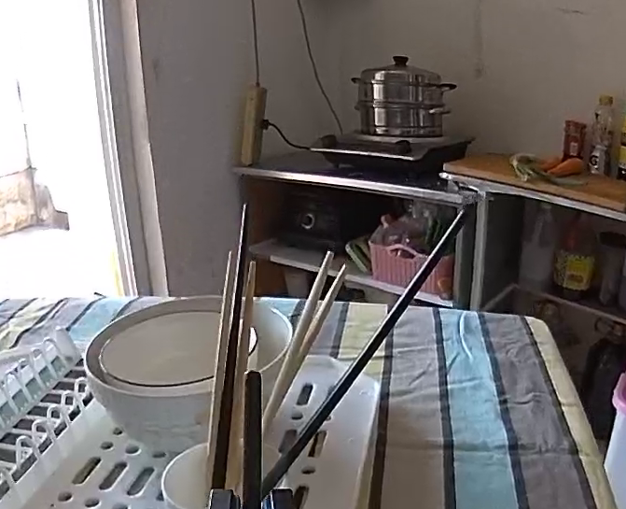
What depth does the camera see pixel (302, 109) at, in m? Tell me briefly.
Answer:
Close to 1.84 m.
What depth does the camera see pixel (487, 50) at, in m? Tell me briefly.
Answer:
Close to 1.61 m.
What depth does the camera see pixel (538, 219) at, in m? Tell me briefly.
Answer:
Close to 1.49 m.
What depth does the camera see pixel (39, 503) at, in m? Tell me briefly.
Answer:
Close to 0.33 m.
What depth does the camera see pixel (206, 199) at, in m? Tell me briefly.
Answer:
Close to 1.64 m.
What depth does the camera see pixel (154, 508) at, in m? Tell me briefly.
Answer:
Close to 0.34 m.
